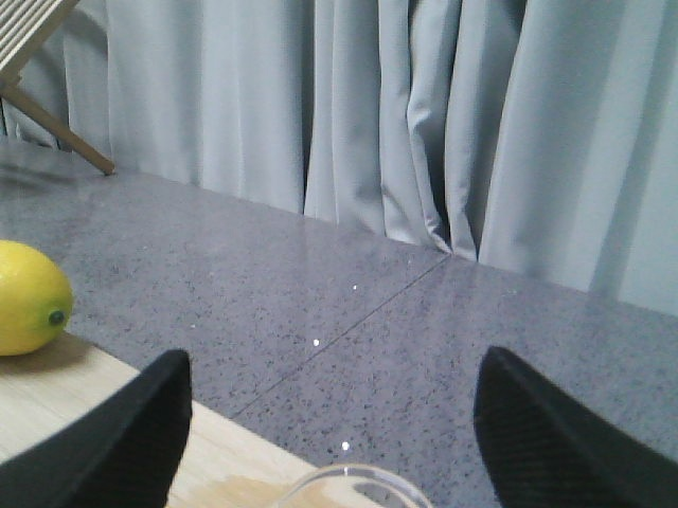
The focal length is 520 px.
Operator: Should the end effector go left or right so it's aligned with the yellow lemon @ (28,295)?
A. left
B. right
Robot: A
Operator: What is the remaining forward travel for the fingers to reach the yellow lemon @ (28,295)?
A. 10.2 cm
B. 15.5 cm
Robot: B
